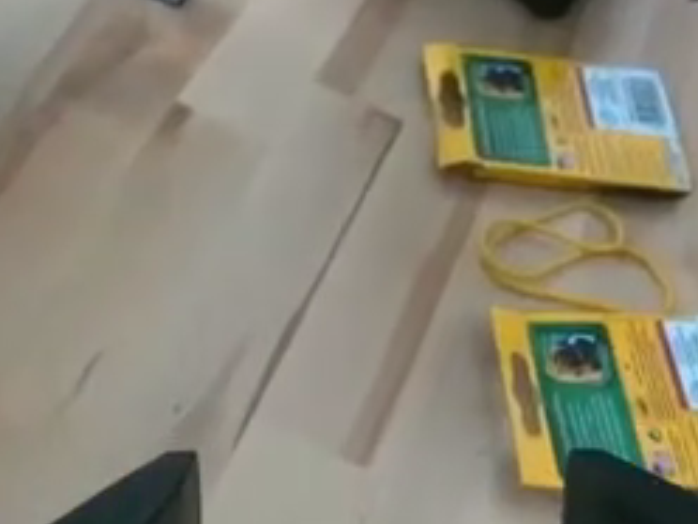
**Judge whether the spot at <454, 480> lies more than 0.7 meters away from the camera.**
no

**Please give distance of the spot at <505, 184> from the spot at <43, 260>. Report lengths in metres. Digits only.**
0.191

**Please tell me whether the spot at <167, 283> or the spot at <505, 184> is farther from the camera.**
spot at <505, 184>

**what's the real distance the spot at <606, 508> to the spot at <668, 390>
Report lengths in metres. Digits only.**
0.263

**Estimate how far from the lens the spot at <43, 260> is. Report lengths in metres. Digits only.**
0.320

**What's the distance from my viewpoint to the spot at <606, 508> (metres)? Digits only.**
0.094

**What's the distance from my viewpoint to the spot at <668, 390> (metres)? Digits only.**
0.340

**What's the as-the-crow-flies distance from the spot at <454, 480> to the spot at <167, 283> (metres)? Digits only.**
0.123

